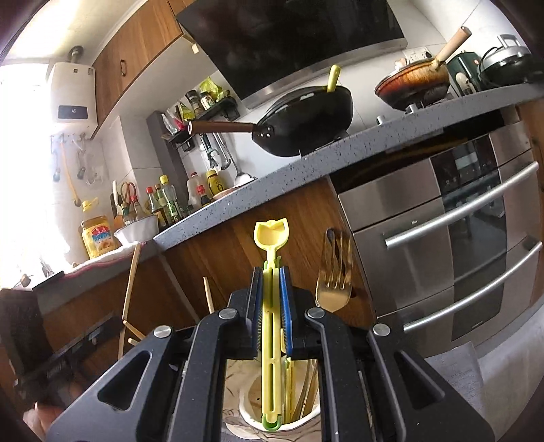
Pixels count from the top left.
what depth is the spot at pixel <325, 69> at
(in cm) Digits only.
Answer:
72.9
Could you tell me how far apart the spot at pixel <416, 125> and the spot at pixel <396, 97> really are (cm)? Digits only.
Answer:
37.6
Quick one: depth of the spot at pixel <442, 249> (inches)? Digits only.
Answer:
12.3
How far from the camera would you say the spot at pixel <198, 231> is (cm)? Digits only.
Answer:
43.8
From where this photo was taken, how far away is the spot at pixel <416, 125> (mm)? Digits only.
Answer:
260
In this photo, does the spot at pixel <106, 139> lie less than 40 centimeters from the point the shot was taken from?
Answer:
No.
